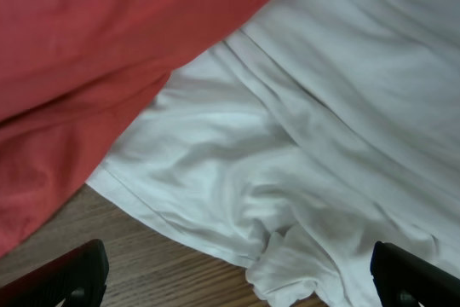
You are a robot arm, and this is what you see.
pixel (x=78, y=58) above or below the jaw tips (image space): Above.
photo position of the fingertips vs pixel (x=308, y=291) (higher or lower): Higher.
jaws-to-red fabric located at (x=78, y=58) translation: 0.100 meters left, 0.054 meters up, 0.099 meters forward.
